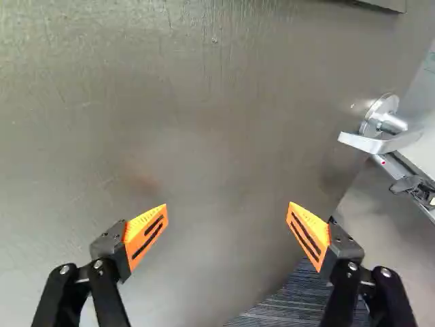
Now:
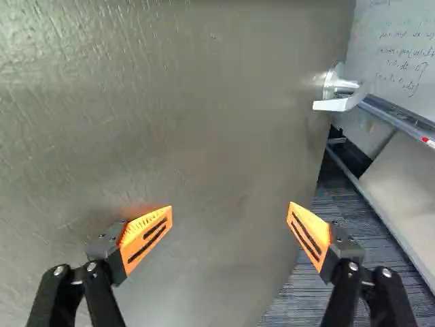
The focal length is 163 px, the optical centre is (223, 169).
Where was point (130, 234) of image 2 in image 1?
moved
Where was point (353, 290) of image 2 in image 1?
on the gripper
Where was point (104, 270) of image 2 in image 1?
on the gripper
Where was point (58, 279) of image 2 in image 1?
on the gripper
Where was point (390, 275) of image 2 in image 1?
on the gripper
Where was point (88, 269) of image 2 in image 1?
on the gripper
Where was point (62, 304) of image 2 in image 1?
on the gripper
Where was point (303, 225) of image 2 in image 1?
on the gripper
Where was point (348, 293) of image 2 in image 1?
on the gripper
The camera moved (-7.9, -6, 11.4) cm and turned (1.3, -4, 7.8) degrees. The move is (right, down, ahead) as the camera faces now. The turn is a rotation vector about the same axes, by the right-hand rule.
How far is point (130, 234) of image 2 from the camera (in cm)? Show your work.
In image 1: it moved, so can't triangulate
Estimated depth ≈ 12.6 cm
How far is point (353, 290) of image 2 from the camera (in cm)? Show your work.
In image 1: it moves with the camera, so can't triangulate
Estimated depth ≈ 8.8 cm
